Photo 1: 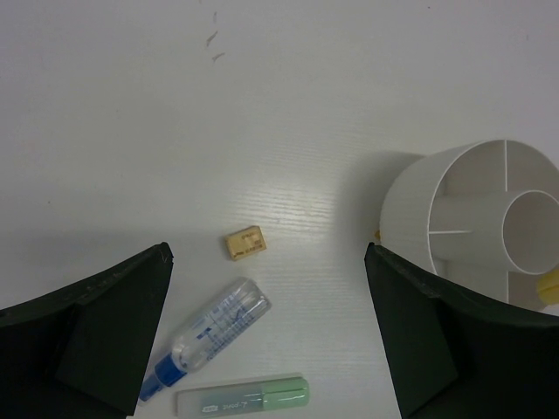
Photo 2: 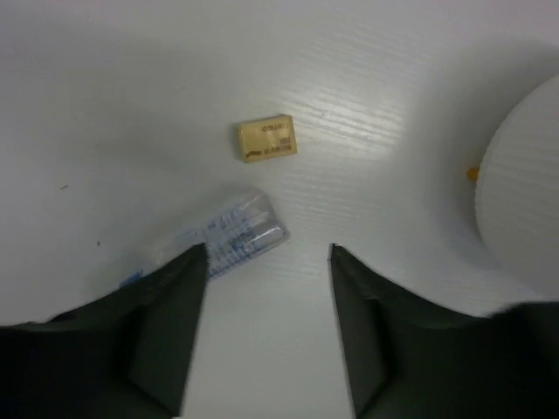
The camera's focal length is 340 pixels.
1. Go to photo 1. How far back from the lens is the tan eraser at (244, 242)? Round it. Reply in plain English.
The tan eraser at (244, 242) sits about 30 centimetres away.
